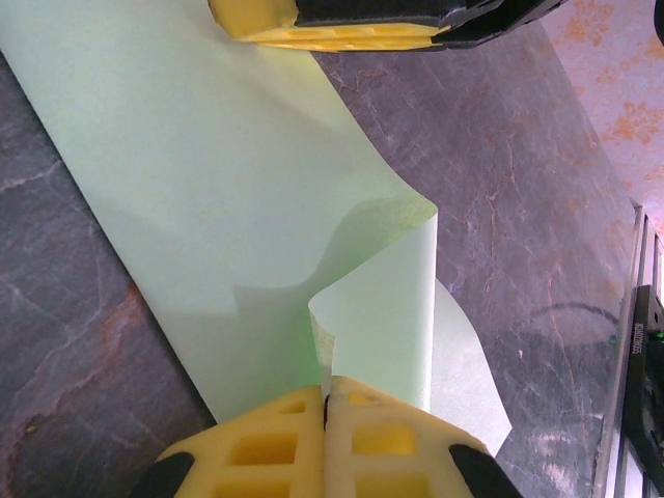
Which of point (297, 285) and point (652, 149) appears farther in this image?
point (652, 149)

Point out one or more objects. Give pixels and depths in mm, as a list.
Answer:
- sheet [198, 198]: 98 mm

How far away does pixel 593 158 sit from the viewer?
1.442 ft

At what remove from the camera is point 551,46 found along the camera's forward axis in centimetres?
48.1

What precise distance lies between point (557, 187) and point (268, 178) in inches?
11.19

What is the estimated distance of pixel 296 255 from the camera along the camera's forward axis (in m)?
0.11

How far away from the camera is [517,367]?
0.603 ft

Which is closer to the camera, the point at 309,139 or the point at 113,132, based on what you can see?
the point at 113,132

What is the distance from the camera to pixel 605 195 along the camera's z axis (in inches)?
16.54

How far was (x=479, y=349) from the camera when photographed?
0.528 feet

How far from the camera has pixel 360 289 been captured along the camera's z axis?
12.1 centimetres

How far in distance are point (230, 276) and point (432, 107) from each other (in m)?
0.16

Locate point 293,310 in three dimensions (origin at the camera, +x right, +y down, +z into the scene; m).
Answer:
(-0.009, 0.016, 0.105)

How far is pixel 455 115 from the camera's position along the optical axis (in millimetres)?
227

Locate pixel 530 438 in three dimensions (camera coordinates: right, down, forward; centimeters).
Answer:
(8.7, 8.1, 17.3)

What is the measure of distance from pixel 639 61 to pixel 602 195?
0.21 m

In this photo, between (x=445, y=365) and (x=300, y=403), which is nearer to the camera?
(x=300, y=403)

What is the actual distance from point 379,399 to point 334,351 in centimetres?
3.1
